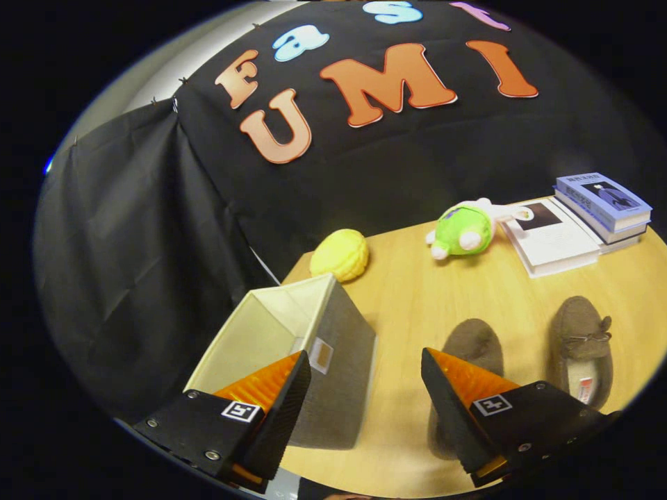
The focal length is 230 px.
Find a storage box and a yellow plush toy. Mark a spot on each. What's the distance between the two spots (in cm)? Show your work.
Storage box: at (296, 317), depth ~ 36.4 cm
Yellow plush toy: at (339, 257), depth ~ 52.0 cm
Gap in the image plane ~ 13.0 cm
Depth gap = 52.0 - 36.4 = 15.6 cm
Distance = sqrt(gap in the image plane**2 + depth gap**2) = sqrt(13.0**2 + 15.6**2) = 20.3 cm
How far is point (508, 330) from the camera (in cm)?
26.8
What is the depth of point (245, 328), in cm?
32.6
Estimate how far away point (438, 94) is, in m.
0.45
